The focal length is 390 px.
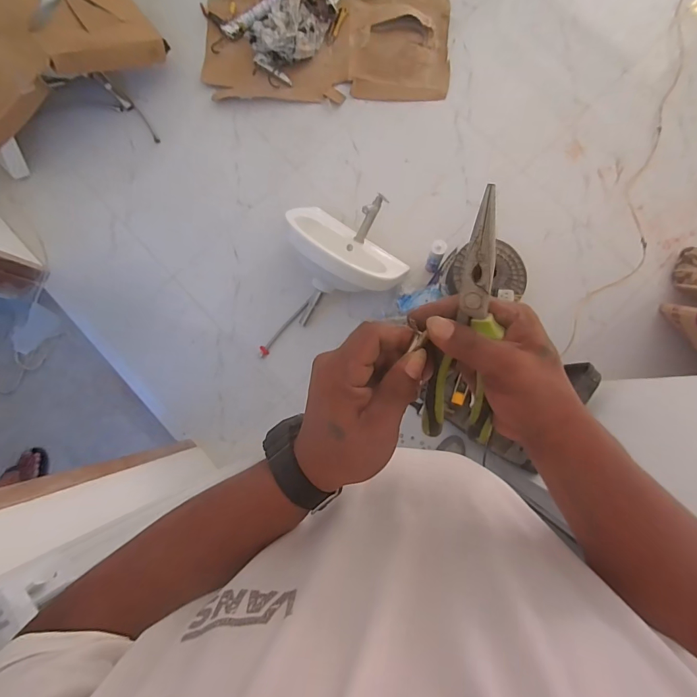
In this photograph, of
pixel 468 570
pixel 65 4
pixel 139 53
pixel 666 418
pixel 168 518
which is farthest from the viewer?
pixel 139 53

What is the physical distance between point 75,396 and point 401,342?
1.75 meters

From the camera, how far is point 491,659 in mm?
199

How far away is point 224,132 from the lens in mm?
1595

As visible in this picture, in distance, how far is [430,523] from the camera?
0.30 meters

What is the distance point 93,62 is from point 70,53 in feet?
0.29

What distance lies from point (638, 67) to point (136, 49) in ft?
6.88

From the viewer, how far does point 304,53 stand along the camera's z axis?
5.215ft

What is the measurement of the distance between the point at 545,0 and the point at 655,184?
1.03 meters

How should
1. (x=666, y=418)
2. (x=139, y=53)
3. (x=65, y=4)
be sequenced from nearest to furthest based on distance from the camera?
(x=666, y=418), (x=65, y=4), (x=139, y=53)

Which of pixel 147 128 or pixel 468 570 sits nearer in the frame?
pixel 468 570

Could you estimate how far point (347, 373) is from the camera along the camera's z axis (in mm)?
260

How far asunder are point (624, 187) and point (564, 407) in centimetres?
170.3

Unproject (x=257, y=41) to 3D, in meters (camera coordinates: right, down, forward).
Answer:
(-0.355, -1.224, 1.546)

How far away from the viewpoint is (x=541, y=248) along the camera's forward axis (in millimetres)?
1464

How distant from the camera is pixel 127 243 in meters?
1.55

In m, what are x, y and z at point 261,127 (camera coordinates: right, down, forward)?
(-0.348, -0.900, 1.591)

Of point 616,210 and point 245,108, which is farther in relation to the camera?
point 245,108

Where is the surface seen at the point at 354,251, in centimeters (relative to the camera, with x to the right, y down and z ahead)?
(2.5, -34.1, 137.3)

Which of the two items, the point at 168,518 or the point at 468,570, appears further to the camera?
the point at 168,518

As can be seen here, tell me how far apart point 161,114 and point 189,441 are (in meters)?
1.31

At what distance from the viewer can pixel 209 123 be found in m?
1.60

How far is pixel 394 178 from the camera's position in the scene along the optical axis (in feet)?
4.98
